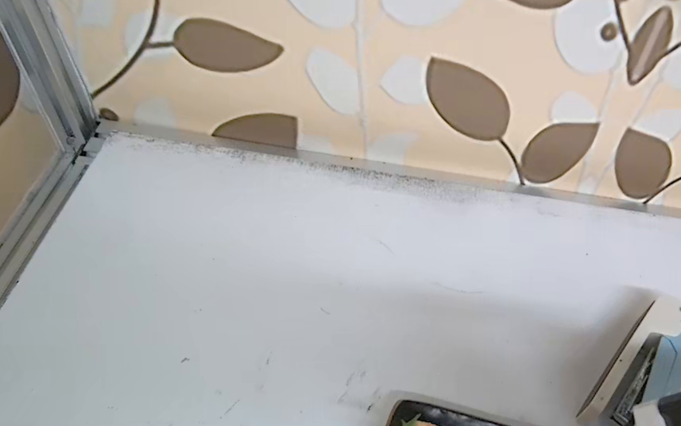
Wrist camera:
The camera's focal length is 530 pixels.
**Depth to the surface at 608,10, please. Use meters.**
Relative to the camera, the surface at 608,10 sits at a depth of 0.487 meters.

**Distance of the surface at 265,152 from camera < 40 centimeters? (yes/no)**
No

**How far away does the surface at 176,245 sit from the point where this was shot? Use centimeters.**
The camera is separated from the surface at 176,245 by 55.7 centimeters.

